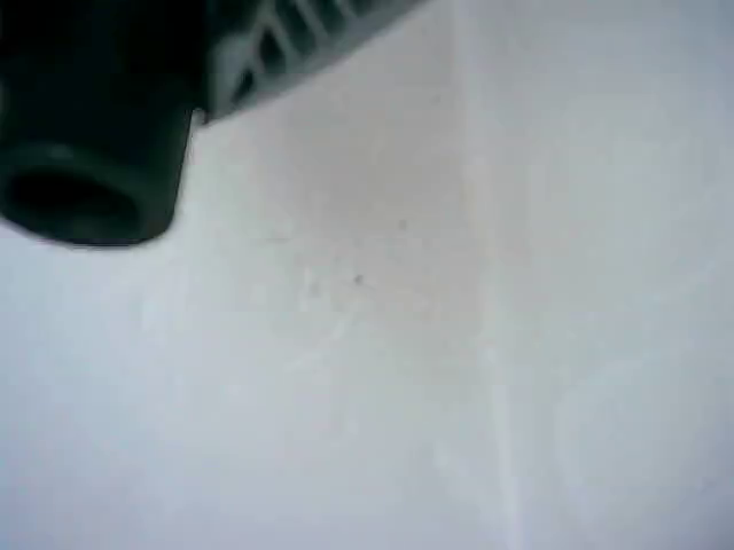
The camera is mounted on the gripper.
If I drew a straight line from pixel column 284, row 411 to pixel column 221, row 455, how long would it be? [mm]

35 mm.

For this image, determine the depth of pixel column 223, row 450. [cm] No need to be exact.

24 cm.

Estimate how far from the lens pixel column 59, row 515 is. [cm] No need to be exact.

25 cm.

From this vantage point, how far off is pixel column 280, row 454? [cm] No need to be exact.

24 cm.

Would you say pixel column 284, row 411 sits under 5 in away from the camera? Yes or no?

No.

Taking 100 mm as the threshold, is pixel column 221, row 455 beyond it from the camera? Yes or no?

Yes.

